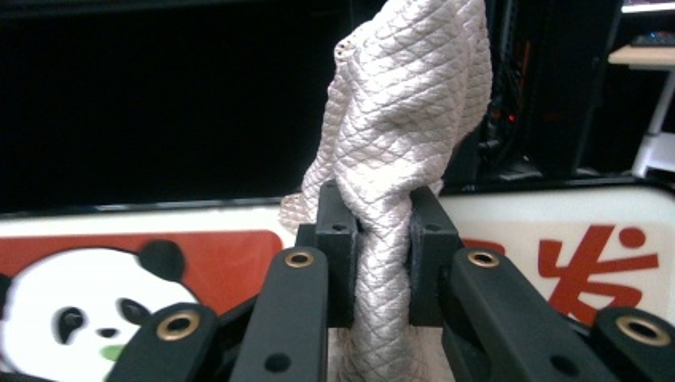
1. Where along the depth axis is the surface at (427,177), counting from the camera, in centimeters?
I'd estimate 8.4 centimeters.
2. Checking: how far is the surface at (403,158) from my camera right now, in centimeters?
8.3 centimeters.
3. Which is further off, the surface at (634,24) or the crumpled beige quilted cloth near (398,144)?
The surface at (634,24) is deeper.
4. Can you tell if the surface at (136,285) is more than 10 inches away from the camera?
No.
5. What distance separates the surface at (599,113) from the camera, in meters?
1.547 meters from the camera.
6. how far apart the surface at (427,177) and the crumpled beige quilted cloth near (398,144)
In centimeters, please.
I get 1.1 centimeters.
